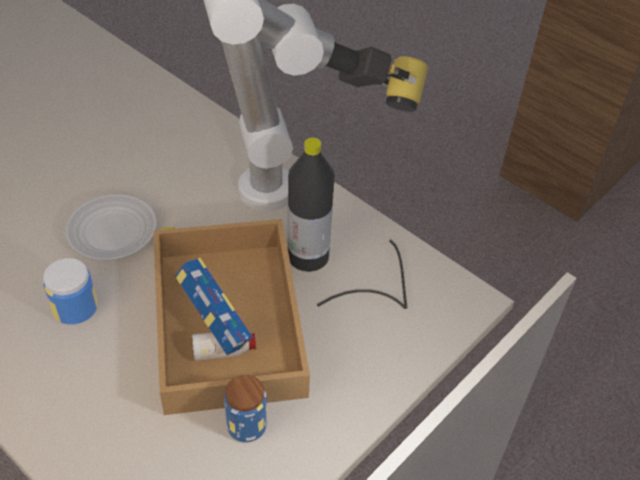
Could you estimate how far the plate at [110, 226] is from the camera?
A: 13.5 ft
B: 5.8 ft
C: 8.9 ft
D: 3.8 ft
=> B
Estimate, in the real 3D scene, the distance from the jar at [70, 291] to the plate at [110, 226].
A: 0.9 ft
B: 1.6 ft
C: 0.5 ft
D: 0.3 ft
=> A
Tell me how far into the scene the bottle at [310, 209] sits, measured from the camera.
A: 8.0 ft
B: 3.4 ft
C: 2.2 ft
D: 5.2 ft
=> D
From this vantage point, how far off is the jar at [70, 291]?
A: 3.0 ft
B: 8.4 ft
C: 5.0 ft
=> C
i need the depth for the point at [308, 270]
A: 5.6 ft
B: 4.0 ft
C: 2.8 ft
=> A
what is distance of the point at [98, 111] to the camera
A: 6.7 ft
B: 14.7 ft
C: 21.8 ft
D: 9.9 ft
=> A
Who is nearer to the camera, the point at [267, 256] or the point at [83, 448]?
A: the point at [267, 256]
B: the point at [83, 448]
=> B
